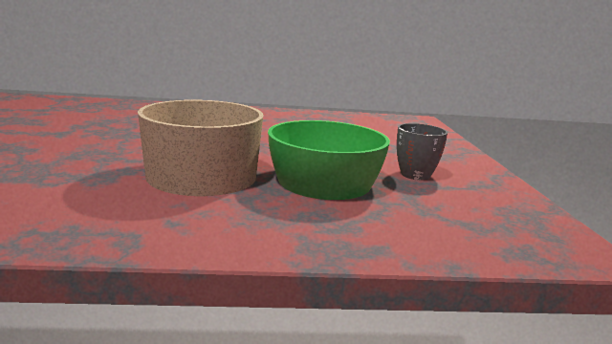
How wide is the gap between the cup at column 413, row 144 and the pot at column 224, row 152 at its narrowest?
roughly 6.1 in
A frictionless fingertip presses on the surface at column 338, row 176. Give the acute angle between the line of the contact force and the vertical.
roughly 75°
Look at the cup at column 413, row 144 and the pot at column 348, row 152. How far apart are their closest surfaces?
roughly 1.0 in
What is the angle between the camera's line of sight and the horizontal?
roughly 19°
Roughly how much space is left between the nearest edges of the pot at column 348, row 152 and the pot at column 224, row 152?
roughly 0.3 in
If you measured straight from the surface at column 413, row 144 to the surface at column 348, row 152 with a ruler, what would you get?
roughly 4.4 in
